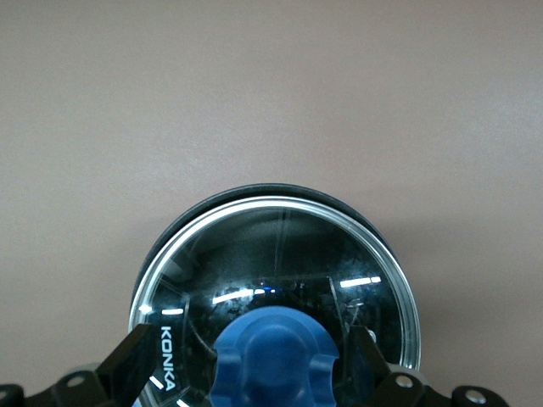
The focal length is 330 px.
- Find the blue knob and give the pixel.
- (277, 360)
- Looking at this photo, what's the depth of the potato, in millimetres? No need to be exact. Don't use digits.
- No potato in view.
- Please report the distance between the lens and the surface at (431, 88). Use millimetres. No need to be exact. Don't use digits.
- Two hundred eighty millimetres.
